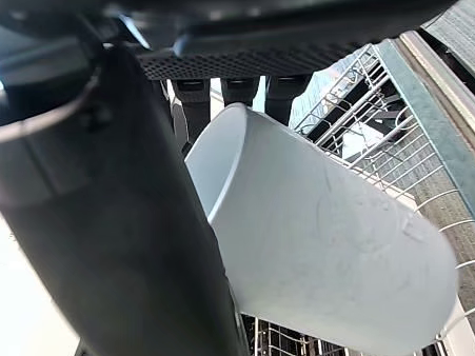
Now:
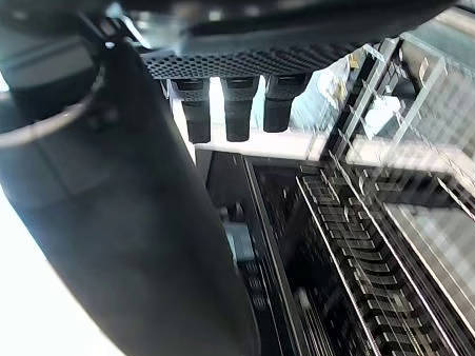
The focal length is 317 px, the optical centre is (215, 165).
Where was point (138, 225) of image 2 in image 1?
on the gripper
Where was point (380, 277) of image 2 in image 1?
hidden
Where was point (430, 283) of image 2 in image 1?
hidden
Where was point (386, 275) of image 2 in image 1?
hidden
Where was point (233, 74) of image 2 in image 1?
on the gripper
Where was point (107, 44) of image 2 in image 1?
on the gripper
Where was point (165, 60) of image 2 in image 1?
on the gripper
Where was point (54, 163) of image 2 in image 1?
on the gripper
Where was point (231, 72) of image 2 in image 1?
on the gripper
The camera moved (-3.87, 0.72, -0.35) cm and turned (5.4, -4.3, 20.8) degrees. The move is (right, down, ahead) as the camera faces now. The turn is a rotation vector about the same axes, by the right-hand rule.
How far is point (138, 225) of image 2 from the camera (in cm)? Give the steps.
Match in image 1: it moves with the camera, so can't triangulate
Estimated depth ≈ 5.9 cm
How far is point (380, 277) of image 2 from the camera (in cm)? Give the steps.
Match in image 1: hidden, so can't triangulate
Estimated depth ≈ 47.5 cm
